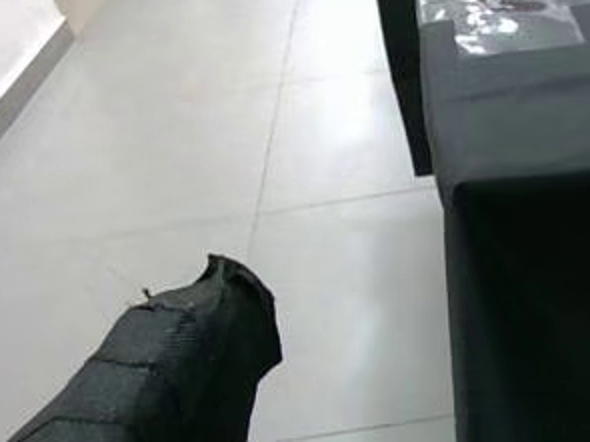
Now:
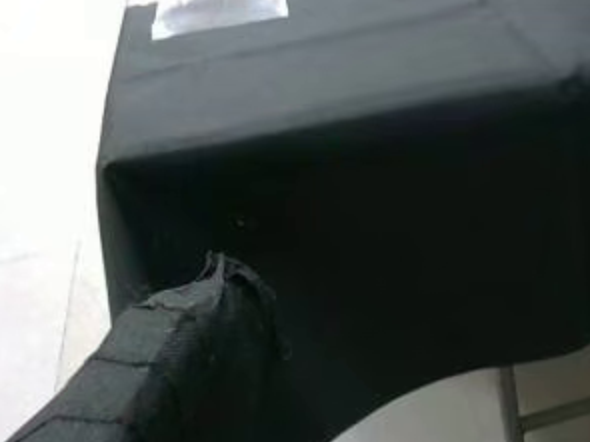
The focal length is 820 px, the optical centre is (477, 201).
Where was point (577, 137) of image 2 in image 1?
out of view
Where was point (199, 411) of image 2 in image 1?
on the gripper
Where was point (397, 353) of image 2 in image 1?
out of view
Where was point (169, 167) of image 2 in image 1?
[513, 194]
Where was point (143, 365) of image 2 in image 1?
on the gripper
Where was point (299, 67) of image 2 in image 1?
out of view
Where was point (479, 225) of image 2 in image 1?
out of view
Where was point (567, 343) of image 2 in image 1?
out of view
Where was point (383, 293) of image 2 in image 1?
out of view
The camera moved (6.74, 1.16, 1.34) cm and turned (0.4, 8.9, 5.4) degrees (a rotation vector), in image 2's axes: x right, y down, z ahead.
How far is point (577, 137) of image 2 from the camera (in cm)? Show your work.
Same point in image 1: out of view, so can't triangulate
Estimated depth ≈ 27.7 cm
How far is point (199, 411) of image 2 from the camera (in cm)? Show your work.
Same point in image 1: it moves with the camera, so can't triangulate
Estimated depth ≈ 8.1 cm
